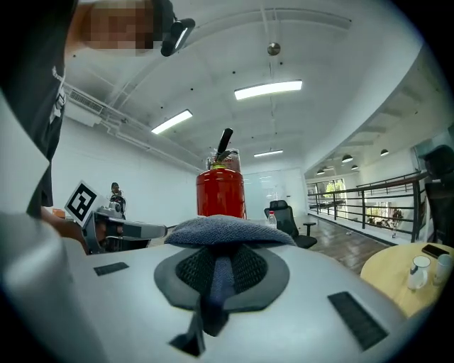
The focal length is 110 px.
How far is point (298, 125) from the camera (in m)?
3.358
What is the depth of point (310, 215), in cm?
397.7
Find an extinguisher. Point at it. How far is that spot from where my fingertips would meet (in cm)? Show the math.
Where the fingertips would meet: at (218, 230), depth ~ 10.7 cm
Extinguisher: at (221, 191), depth ~ 22.5 cm
Ahead = object depth - fingertip depth = 22.5 - 10.7 = 11.8 cm
Right of the fingertips ~ -0.1 cm
Down from the fingertips ~ -2.9 cm
Distance = sqrt(ahead**2 + right**2 + down**2) = sqrt(11.8**2 + (-0.1)**2 + (-2.9)**2) = 12.2 cm
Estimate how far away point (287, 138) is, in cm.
425.2
